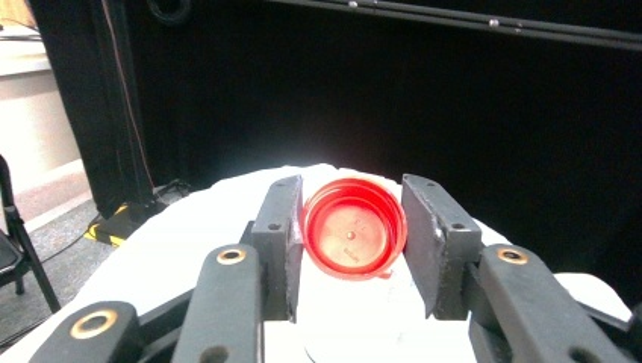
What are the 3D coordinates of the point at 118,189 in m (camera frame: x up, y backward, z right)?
(-0.036, -1.479, -0.916)

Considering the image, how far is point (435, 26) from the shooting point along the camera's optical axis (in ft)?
3.299

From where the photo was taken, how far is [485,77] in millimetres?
1020

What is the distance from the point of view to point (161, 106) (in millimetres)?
1494

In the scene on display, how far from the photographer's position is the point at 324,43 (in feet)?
3.758

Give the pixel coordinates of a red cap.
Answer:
[356,236]

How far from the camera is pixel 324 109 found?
49.24 inches

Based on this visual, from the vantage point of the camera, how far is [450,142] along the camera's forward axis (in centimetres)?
113.9

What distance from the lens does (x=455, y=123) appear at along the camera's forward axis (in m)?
1.105

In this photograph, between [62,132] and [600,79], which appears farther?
[62,132]

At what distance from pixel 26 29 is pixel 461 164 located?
2152 mm

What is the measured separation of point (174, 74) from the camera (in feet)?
4.659

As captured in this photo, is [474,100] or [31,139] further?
[31,139]

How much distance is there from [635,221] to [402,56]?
0.904 m

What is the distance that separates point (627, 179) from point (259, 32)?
4.270ft

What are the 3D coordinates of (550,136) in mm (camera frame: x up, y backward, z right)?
(141, -1023, 719)

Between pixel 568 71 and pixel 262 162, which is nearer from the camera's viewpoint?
pixel 568 71

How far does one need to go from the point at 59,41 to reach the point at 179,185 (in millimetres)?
795
